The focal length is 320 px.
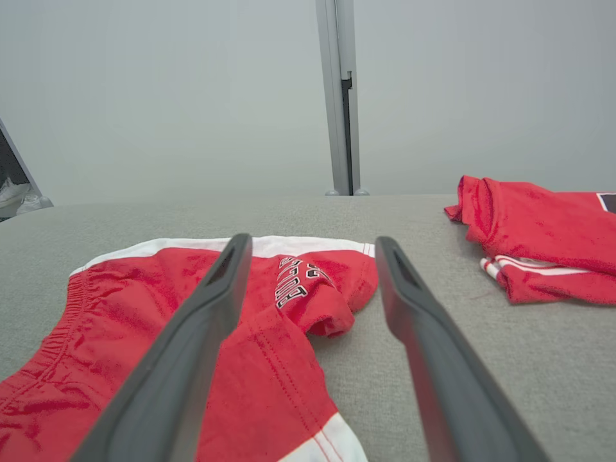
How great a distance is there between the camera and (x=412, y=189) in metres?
0.70

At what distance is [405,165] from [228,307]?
26.01 inches

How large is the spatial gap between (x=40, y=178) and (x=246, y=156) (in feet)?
2.40

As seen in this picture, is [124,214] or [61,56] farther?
[61,56]

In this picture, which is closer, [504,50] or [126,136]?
[504,50]

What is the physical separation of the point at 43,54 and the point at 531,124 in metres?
1.11

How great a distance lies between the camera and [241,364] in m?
0.17

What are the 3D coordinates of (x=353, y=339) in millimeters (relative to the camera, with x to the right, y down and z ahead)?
(33, 78, 224)

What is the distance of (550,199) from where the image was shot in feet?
0.97

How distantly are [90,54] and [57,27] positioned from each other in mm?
92

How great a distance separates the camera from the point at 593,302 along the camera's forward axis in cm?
21.9

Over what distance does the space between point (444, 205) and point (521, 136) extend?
1.169 feet

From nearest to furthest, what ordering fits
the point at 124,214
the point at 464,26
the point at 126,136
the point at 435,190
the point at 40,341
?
the point at 40,341
the point at 124,214
the point at 464,26
the point at 435,190
the point at 126,136

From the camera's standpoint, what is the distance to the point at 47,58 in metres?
0.75

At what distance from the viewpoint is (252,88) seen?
66.7 cm

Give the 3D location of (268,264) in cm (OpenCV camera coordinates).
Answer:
(-3.6, 3.0, 28.3)

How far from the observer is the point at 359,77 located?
0.61 meters

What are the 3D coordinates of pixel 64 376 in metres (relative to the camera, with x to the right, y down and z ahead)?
(-0.164, 0.098, 0.209)

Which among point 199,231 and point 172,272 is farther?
point 199,231

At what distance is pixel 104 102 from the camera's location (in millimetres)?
776

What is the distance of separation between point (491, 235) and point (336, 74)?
0.49m

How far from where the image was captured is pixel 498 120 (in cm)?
58.6

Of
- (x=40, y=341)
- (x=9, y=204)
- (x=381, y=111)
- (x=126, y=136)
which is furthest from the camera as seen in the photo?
(x=9, y=204)
